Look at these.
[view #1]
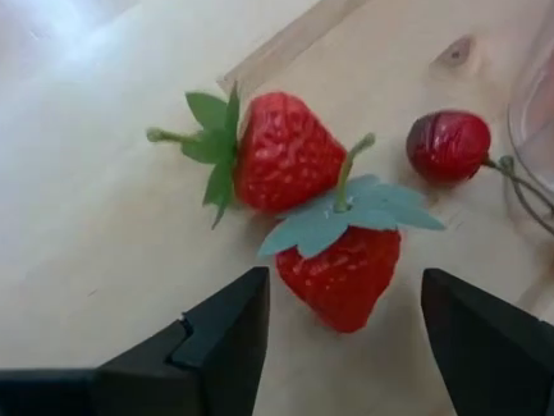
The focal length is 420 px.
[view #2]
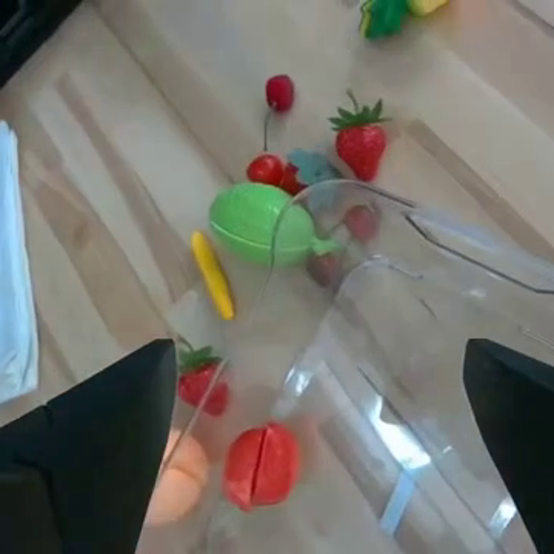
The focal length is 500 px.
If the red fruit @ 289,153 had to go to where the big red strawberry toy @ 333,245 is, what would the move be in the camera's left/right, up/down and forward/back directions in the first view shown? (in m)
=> 0.011 metres right, then 0.023 metres down, then 0.002 metres back.
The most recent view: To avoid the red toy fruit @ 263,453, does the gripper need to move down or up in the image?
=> Up.
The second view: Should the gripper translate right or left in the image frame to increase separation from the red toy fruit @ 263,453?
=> Right.
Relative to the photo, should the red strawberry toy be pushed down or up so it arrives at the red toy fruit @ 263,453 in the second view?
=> Down.
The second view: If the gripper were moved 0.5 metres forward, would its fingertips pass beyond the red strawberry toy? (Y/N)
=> Y.
